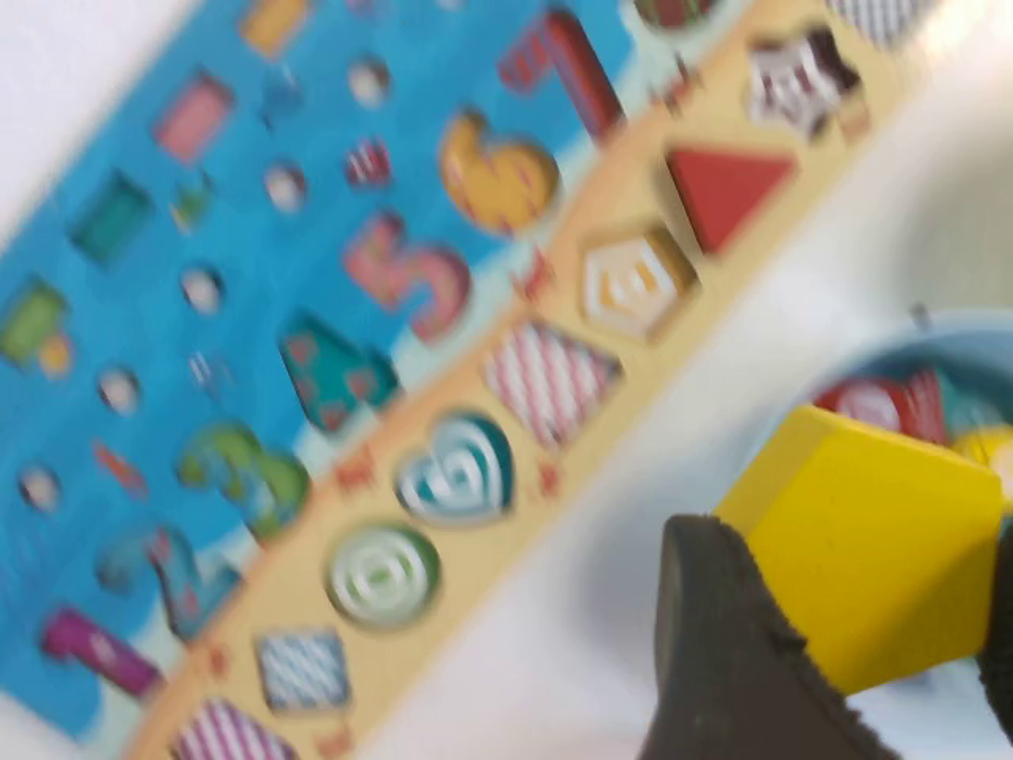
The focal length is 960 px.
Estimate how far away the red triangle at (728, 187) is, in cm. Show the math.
Physical span ≈ 2.5 cm
Edge pixels: (726, 239), (731, 152)
Apparent span = √((731 - 726)² + (239 - 152)²) = 87 px
Depth = focal length · physical span / apparent span = 960 · 2.5 / 87 = 27.6 cm
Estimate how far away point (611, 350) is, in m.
0.28
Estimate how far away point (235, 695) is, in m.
0.30
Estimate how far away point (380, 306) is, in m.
0.29
